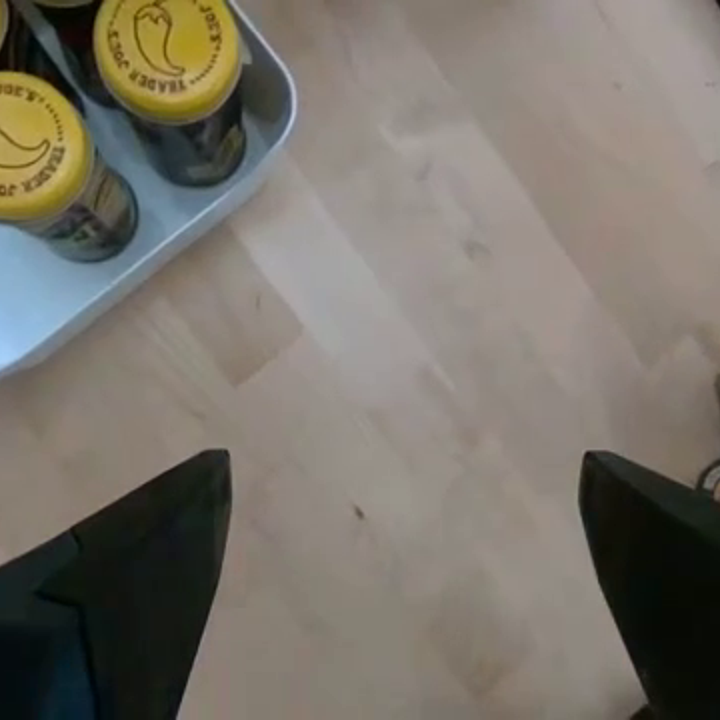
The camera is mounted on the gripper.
[request] Suppose a robot must pull the yellow lid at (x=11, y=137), not push it, so it ends up further off-centre in the image. Which side of the yellow lid should the gripper hold, right or left?
[reply] left
[request] Which has fewer pixel columns between it and the image's left edge: the yellow-lidded spice jar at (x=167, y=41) or the yellow lid?
[reply] the yellow lid
[request] Splitting the image down the middle, would the right piece hold less or more of the yellow-lidded spice jar than the left piece?
[reply] less
